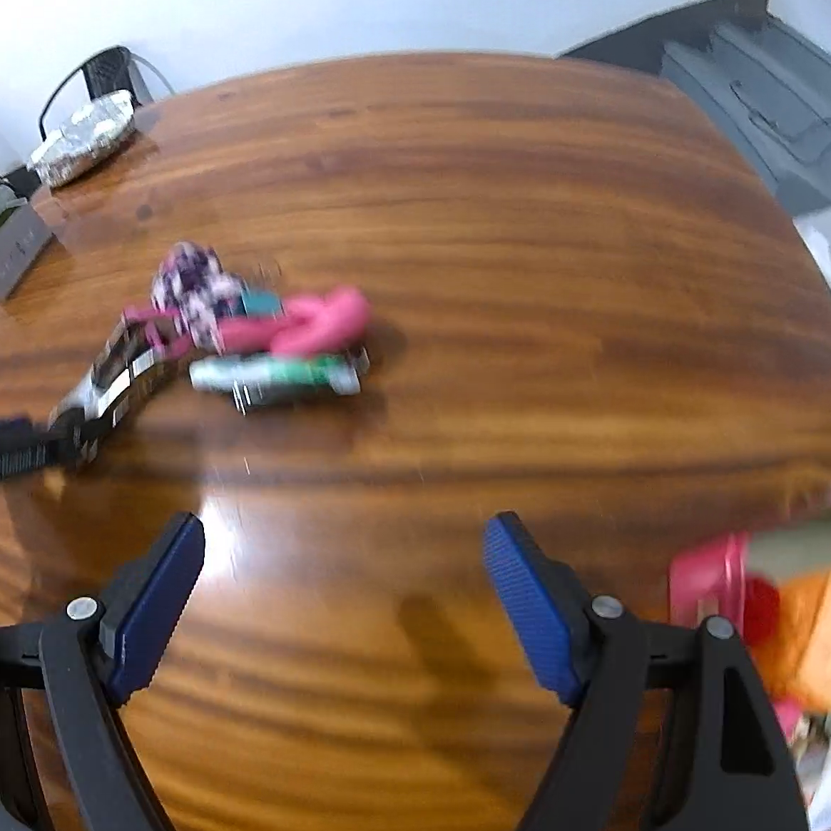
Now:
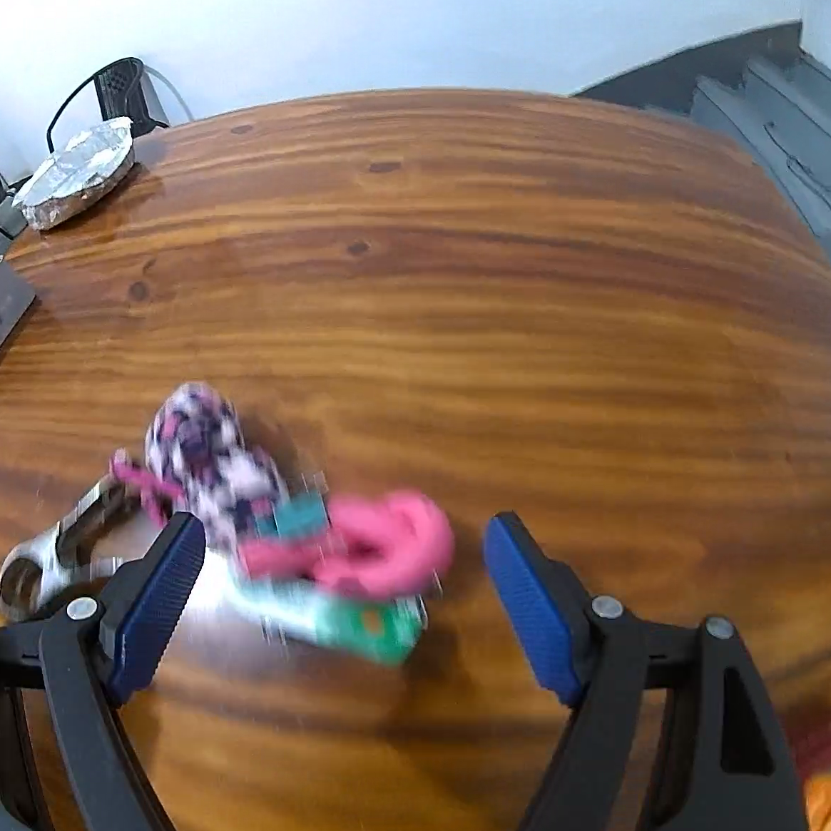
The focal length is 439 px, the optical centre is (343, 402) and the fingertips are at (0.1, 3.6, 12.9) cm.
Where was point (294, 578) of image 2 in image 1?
[256, 352]
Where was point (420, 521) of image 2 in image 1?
[344, 299]
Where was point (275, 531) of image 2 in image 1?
[243, 311]
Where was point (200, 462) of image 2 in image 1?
[192, 282]
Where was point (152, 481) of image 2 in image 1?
[156, 313]
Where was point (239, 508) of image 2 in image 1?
[219, 304]
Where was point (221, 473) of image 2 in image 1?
[206, 283]
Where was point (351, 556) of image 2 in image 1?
[297, 327]
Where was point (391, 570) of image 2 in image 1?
[323, 332]
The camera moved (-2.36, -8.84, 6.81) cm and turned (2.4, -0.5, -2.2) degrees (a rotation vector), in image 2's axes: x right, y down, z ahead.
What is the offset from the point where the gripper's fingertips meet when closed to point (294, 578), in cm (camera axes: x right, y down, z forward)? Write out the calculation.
Same point in image 1: (256, 352)
Lens distortion: small
With the camera's turn undone = (256, 352) rotated by (-2.4, 0.5, 2.2) degrees = (262, 367)
Disparity in y = 367 − 578 = -211 px
Pixels from centre = 367 − 402 = -35 px
Depth = (focal length × move down − pixels from centre × move ahead) ÷ disparity = (439 × (-8.84) − (-35) × 6.81) ÷ (-211) = (-3880.76 − (-238.35)) ÷ (-211) = -3642.41 ÷ (-211) = 17.3 cm
Right of the camera ≈ -2.0 cm
Down from the camera ≈ 7.4 cm
From the fingertips = (right, down, depth) − fingertips = (-2.0, 7.4, 17.3) − (0.1, 3.6, 12.9) = (-2.1, 3.8, 4.4) cm
Between the fingers? no
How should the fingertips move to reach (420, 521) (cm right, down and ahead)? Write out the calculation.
Same point in image 1: (344, 299)
Lens distortion: small
With the camera's turn undone = (344, 299) rotated by (-2.4, 0.5, 2.2) degrees = (351, 318)
Disparity in y = 318 − 521 = -203 px
Pixels from centre = 318 − 402 = -84 px
Depth = (focal length × move down − pixels from centre × move ahead) ÷ disparity = (439 × (-8.84) − (-84) × 6.81) ÷ (-203) = (-3880.76 − (-572.04)) ÷ (-203) = -3308.72 ÷ (-203) = 16.3 cm
Right of the camera ≈ 3.0 cm
Down from the camera ≈ 4.6 cm
From the fingertips = (right, down, depth) − fingertips = (3.0, 4.6, 16.3) − (0.1, 3.6, 12.9) = (2.9, 1.0, 3.4) cm
Between the fingers? no
